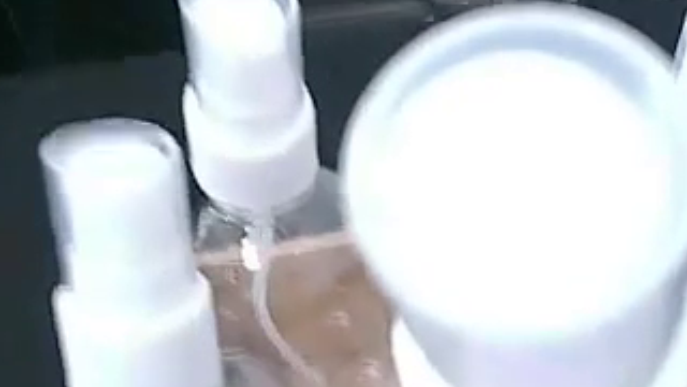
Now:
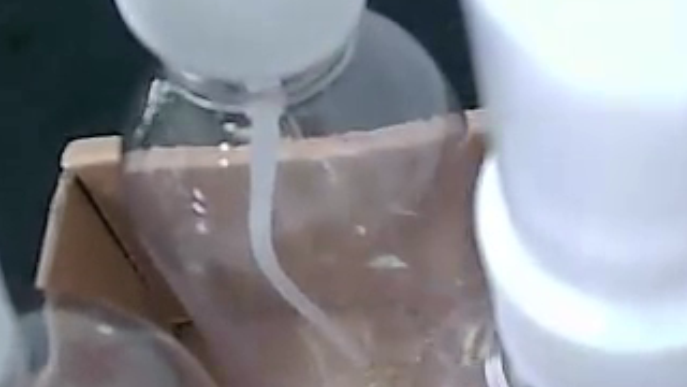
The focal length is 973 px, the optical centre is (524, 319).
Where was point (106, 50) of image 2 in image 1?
hidden
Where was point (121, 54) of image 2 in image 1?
hidden
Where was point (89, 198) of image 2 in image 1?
hidden
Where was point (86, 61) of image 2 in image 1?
hidden
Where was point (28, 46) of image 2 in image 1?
hidden
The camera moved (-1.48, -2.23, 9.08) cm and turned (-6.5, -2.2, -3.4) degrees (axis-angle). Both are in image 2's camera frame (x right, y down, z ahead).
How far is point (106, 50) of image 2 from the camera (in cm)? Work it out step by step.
Same point in image 1: hidden, so can't triangulate
Depth ~ 24.6 cm
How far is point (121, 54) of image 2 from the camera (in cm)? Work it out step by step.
Same point in image 1: hidden, so can't triangulate
Depth ~ 24.5 cm
